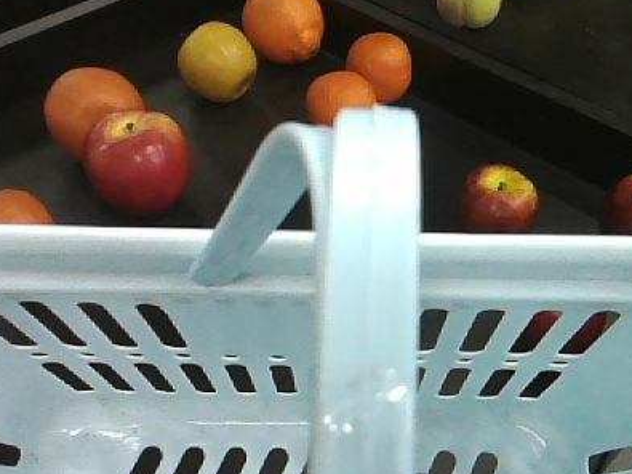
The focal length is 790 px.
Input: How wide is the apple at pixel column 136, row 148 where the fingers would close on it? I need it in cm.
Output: 8.9 centimeters
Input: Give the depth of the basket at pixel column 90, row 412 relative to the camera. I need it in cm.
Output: 33.2 centimeters
